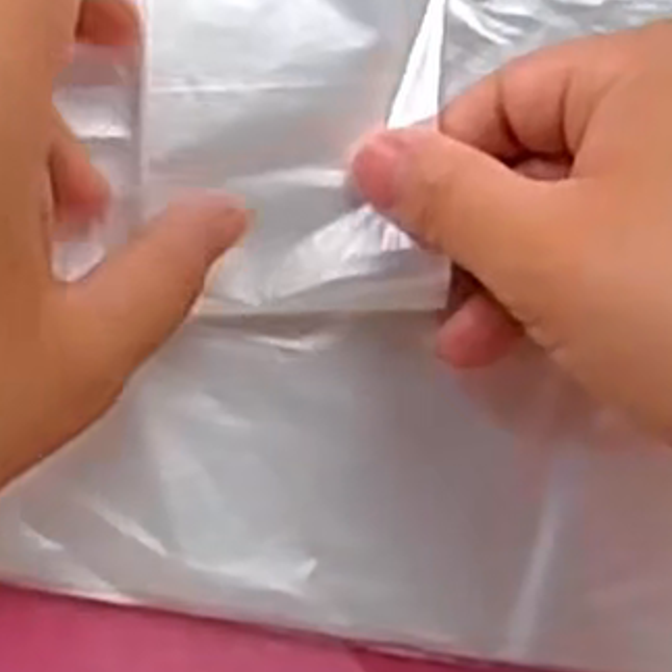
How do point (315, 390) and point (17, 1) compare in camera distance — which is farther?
point (315, 390)

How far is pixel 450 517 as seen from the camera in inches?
12.55

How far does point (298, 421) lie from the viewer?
31.3 centimetres

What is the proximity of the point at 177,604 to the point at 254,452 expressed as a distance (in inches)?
1.38

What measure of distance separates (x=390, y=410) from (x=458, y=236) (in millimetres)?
52

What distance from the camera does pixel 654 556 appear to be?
32.7 cm

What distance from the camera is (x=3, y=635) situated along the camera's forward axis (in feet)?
1.006

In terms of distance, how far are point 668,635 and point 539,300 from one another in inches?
3.96

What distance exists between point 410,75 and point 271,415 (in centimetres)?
7.5

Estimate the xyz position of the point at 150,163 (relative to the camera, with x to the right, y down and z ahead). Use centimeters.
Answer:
(-3.7, -3.4, 29.4)

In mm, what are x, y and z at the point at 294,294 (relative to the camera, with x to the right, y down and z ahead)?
(-8, -8, 304)

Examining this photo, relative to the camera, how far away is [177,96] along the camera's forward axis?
29.4 cm

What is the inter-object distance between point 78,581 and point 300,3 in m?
0.126

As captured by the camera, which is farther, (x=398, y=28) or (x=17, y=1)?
(x=398, y=28)

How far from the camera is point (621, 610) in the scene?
1.069 ft

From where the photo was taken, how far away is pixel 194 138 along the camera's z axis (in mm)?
297

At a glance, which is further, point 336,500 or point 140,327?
point 336,500

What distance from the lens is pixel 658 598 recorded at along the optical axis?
32.8 centimetres

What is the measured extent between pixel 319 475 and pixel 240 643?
39 mm

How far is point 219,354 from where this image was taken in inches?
12.13

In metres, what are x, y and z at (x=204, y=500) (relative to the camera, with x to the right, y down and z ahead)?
(-0.027, 0.034, 0.309)
